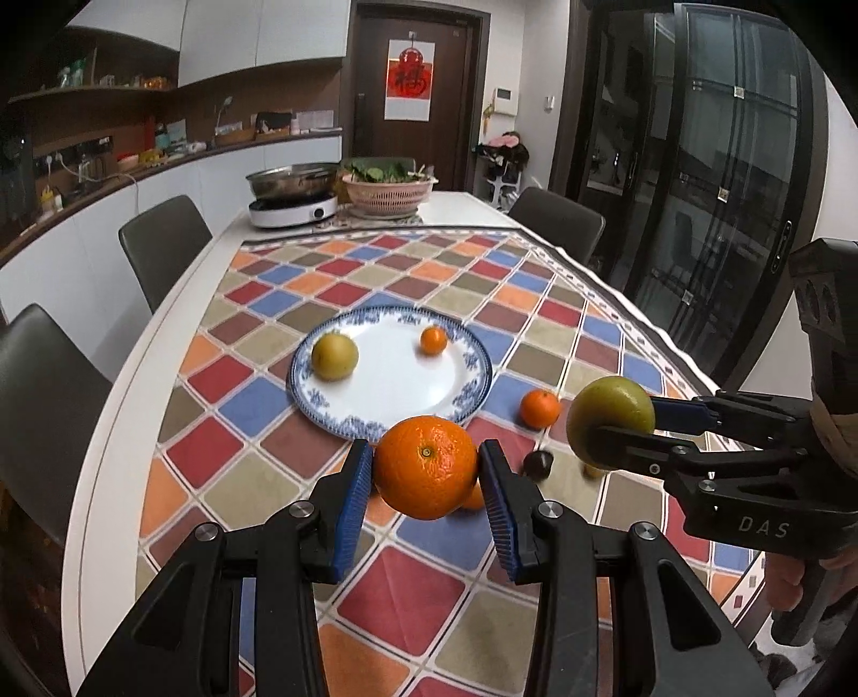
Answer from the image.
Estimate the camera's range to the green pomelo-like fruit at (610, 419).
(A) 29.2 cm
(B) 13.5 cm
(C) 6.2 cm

B

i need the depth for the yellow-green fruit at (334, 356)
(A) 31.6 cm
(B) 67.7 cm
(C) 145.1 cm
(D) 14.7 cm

A

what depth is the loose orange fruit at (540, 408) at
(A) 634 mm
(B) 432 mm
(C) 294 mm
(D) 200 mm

C

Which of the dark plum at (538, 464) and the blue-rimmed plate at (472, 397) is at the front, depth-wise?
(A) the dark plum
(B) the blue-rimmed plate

A

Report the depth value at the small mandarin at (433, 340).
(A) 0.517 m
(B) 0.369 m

B

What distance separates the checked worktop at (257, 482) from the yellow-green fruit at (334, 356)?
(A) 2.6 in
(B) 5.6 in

B

